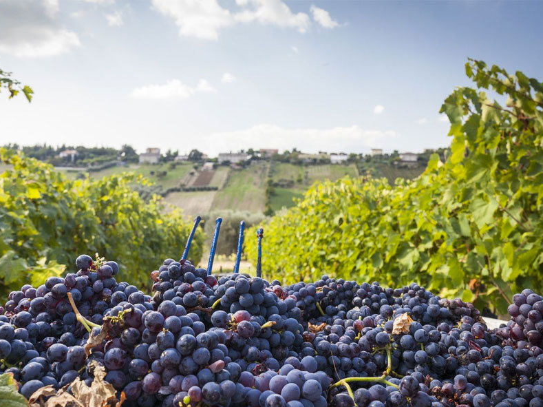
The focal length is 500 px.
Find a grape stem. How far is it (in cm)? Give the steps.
Pixel: (360, 379)
Endpoints: (329, 386), (397, 385)
Size in the image = √((397 − 329)² + (386 − 385)²) = 68 px
Real size ≈ 5.8 cm
Depth = focal length × real size / size in the image = 500 × 5.8 / 68 = 42.6 cm
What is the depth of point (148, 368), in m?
0.402
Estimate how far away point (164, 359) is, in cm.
38.5
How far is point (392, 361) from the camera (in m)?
0.487
